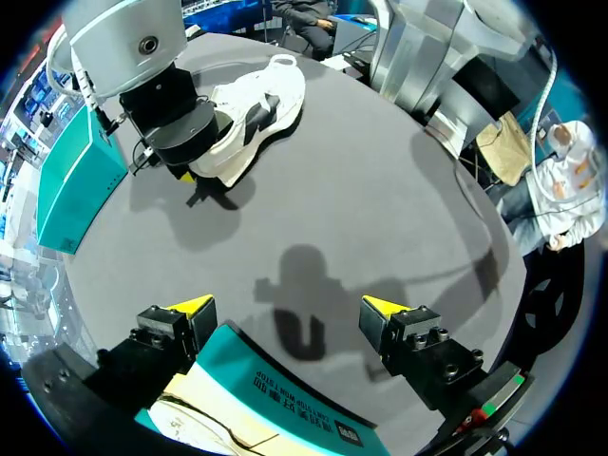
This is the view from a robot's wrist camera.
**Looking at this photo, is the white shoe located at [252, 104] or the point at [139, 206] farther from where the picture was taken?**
The point at [139, 206].

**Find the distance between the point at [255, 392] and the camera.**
Approx. 15.9 cm.

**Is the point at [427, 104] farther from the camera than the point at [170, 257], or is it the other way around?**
The point at [427, 104].

